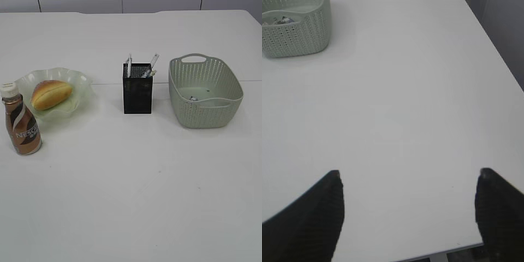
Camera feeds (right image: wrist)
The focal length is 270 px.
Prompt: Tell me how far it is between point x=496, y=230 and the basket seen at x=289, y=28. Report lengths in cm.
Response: Estimated: 47.0 centimetres.

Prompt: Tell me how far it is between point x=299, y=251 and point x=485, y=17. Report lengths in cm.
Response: Estimated: 93.3 centimetres.

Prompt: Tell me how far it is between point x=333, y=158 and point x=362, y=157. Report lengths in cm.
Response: Estimated: 4.1 centimetres.

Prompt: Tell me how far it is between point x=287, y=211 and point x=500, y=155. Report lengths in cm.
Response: Estimated: 34.7 centimetres.

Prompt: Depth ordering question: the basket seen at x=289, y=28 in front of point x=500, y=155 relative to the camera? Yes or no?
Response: No

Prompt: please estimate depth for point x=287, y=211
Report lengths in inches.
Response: It's roughly 3.4 inches from the lens.

